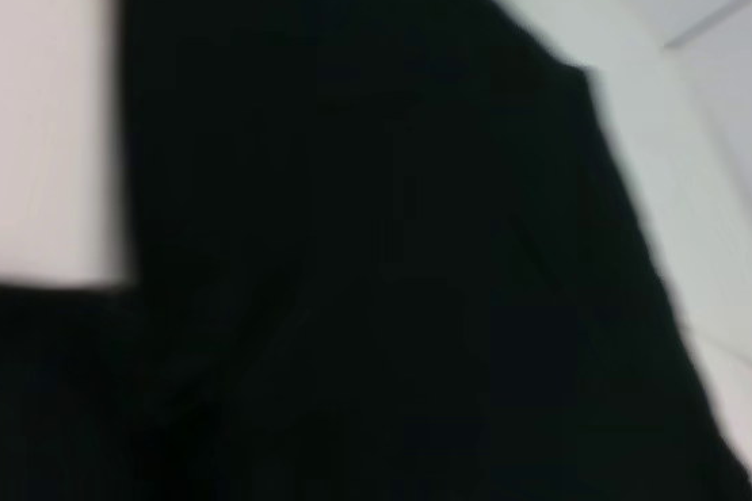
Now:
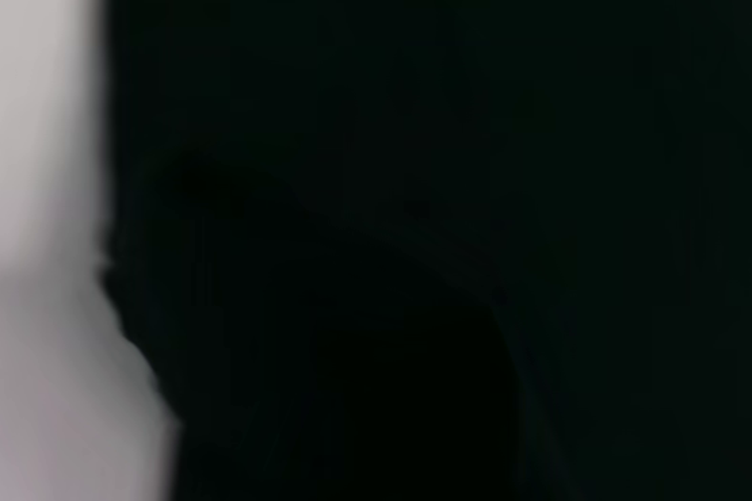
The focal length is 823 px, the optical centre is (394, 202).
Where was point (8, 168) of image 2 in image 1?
[72, 219]
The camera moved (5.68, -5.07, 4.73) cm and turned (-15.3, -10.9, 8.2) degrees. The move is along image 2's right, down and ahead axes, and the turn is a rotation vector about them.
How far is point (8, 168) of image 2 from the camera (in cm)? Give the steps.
Same point in image 1: (72, 219)
Lens distortion: small
With the camera's turn undone = (72, 219) rotated by (15.3, 10.9, -8.2) degrees = (227, 34)
Disparity in x = 227 - 8 = 219 px
Pixels from centre = 227 - 394 = -167 px
Depth = (focal length · move right - pixels from centre · move ahead) / disparity = (823 · 5.68 - (-167) · 4.73) / 219 = (4674.64 - (-789.91)) / 219 = 5464.55 / 219 = 25.0 cm
